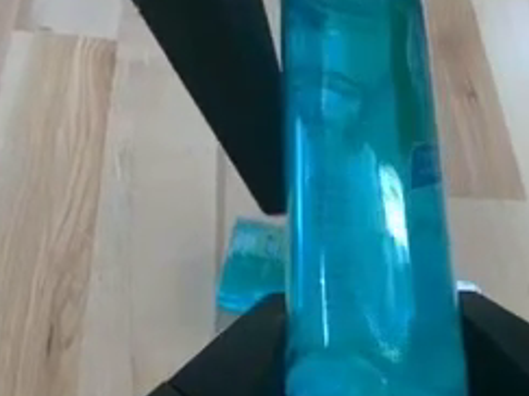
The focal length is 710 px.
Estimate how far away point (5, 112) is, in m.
0.275
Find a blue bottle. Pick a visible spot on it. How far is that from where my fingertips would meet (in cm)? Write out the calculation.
Where the fingertips would meet: pixel (376, 315), depth ≈ 11.0 cm
Blue bottle: pixel (377, 366), depth ≈ 8.2 cm
Forward = object depth - fingertip depth = 8.2 - 11.0 = -2.8 cm
Right of the fingertips ≈ -0.2 cm
Down from the fingertips ≈ 0.1 cm
Total distance = sqrt(forward^2 + right^2 + down^2) = sqrt((-2.8)^2 + (-0.2)^2 + 0.1^2) = 2.8 cm
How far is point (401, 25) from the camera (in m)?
0.102
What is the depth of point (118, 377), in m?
0.227
